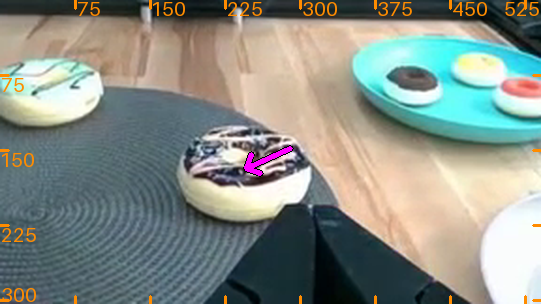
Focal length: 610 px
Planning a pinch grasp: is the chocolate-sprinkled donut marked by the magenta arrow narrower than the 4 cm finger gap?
no

